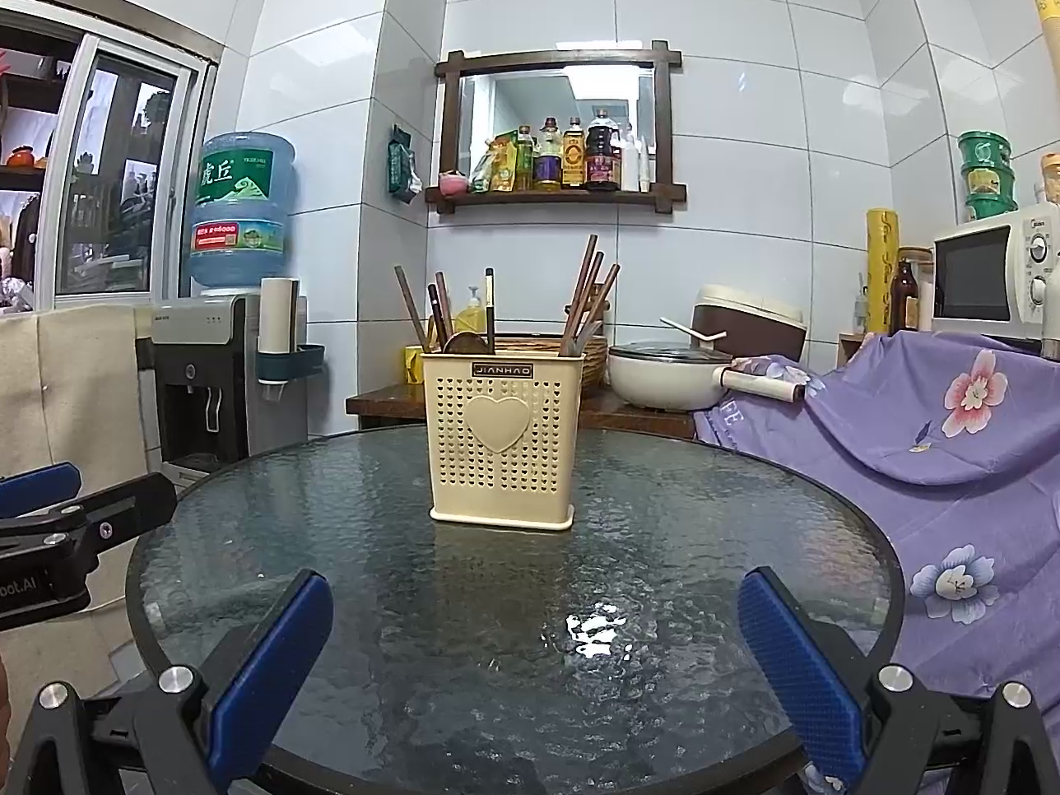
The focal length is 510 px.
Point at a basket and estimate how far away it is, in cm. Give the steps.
Position in the image: (503, 418)
Edges: (491, 524), (503, 355)
Apparent size = √((503 - 491)² + (524 - 355)²) = 169 px
Physical size ≈ 15.6 cm
Distance = focal length × physical size / apparent size = 510 × 15.6 / 169 = 47.1 cm
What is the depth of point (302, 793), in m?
0.158
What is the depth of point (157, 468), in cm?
106.7
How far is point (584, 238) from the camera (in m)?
1.423
